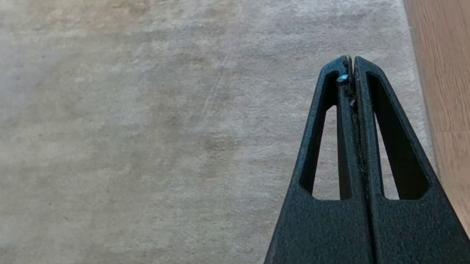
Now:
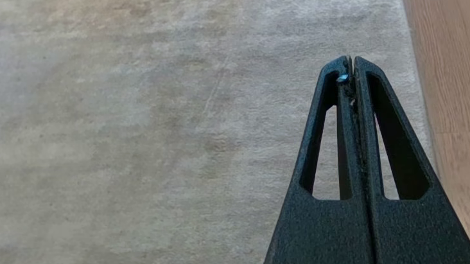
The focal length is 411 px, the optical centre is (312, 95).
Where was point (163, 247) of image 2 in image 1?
[163, 246]
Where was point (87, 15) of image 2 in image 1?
[86, 13]
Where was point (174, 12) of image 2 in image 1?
[174, 11]
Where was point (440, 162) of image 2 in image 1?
[440, 161]
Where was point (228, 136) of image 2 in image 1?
[228, 135]
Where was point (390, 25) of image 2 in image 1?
[390, 23]
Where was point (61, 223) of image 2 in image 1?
[61, 222]
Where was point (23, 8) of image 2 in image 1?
[22, 6]
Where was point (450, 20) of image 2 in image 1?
[450, 19]
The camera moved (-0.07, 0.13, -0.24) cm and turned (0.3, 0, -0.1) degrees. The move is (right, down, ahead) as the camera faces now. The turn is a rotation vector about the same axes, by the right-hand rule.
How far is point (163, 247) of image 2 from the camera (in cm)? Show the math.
Same point in image 1: (163, 246)
Lens distortion: small
Without the rotation = (163, 246) rotated by (-0.3, 0, 0.1) degrees = (162, 248)
Shift in x = 162 − 163 = -1 px, too small to triangulate
Estimated depth ≈ 74.1 cm
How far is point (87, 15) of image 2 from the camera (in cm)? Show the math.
Same point in image 1: (86, 13)
Lens distortion: small
Without the rotation = (86, 13) rotated by (-0.3, 0, 0.1) degrees = (86, 15)
Shift in x = 86 − 87 = -1 px, too small to triangulate
Estimated depth ≈ 112.8 cm
